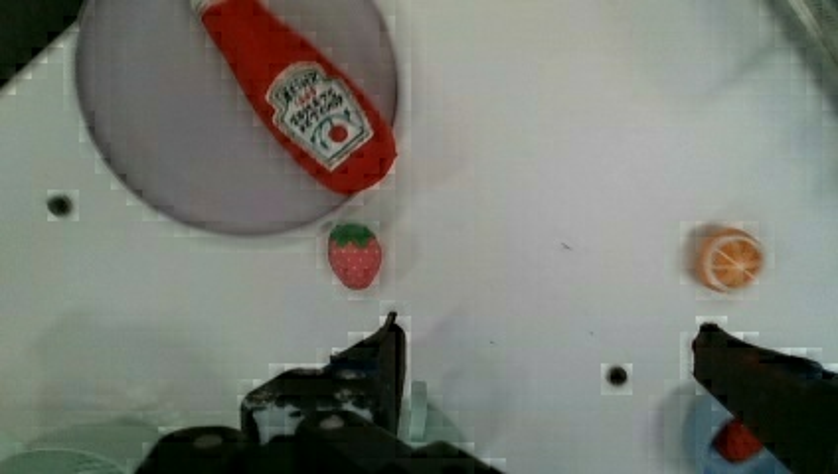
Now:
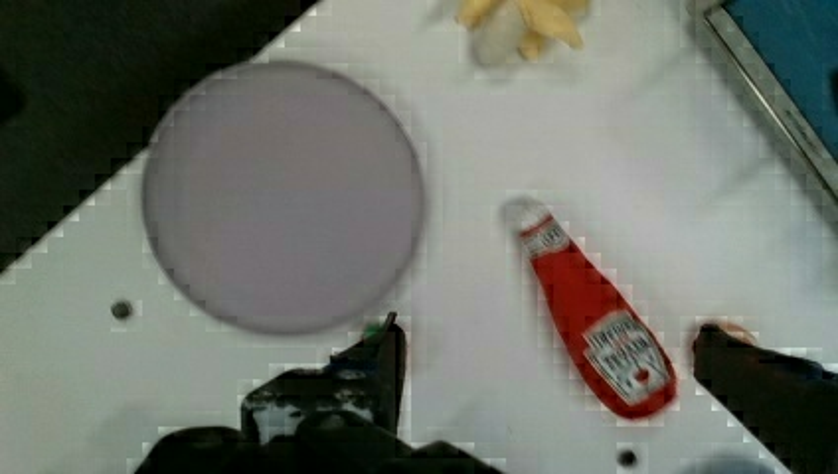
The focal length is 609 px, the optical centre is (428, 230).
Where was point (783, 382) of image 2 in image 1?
on the gripper
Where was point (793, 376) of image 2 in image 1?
on the gripper
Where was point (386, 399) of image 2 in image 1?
on the gripper
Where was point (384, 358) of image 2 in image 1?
on the gripper
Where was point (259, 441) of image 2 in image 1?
on the gripper
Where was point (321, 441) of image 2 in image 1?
on the gripper
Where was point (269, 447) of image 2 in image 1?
on the gripper
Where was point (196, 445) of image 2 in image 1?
on the gripper
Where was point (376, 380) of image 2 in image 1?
on the gripper
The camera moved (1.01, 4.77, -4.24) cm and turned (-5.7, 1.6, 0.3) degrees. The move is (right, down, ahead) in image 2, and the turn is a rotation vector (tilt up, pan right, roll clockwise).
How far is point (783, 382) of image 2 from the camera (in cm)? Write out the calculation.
Match in image 1: it moves with the camera, so can't triangulate
Depth ≈ 13.0 cm
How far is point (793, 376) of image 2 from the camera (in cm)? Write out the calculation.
Match in image 1: it moves with the camera, so can't triangulate
Depth ≈ 12.8 cm
